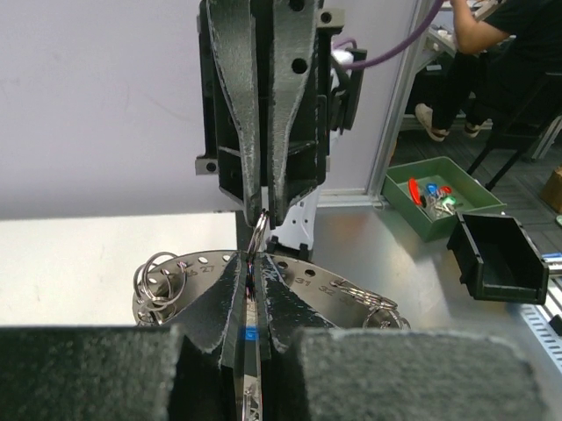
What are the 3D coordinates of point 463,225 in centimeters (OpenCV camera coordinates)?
(35.0, 3.0, 75.4)

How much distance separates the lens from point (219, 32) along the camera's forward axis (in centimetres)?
17.2

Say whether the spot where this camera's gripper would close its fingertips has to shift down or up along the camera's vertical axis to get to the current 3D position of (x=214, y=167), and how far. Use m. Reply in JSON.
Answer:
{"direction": "up", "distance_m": 0.044}

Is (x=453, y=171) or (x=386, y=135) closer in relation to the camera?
(x=386, y=135)

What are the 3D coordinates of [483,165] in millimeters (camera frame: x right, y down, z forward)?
(1294, -290, 2515)

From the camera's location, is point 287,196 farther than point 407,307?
No

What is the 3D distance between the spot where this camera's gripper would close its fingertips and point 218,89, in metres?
0.095

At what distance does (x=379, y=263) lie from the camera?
775mm

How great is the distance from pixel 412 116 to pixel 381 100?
205.9 cm

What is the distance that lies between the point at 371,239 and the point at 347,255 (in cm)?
7.6

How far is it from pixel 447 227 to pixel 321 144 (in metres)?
0.691

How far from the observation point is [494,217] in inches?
30.72

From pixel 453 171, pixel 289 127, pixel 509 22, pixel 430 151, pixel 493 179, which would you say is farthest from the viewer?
pixel 430 151

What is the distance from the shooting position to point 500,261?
789 mm

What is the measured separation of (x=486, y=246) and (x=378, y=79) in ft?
1.341

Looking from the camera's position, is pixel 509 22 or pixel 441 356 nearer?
pixel 441 356

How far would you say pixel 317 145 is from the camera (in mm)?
204

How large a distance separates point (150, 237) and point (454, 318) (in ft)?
1.981

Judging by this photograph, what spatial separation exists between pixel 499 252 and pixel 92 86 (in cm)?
86.7

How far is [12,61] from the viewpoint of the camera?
644mm

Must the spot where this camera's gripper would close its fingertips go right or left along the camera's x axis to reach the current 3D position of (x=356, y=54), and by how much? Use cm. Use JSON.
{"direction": "right", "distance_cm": 11.4}

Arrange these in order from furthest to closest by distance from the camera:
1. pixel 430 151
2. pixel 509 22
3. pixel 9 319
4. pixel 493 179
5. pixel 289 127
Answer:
pixel 430 151 → pixel 493 179 → pixel 509 22 → pixel 9 319 → pixel 289 127

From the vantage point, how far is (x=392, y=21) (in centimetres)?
69.1

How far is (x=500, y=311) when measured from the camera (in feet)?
2.320

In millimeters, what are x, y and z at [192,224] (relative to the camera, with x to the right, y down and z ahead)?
(-193, 30, 820)

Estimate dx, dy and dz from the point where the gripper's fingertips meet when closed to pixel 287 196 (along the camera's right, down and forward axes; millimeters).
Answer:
(14, -26, 28)

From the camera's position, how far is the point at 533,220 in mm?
2326
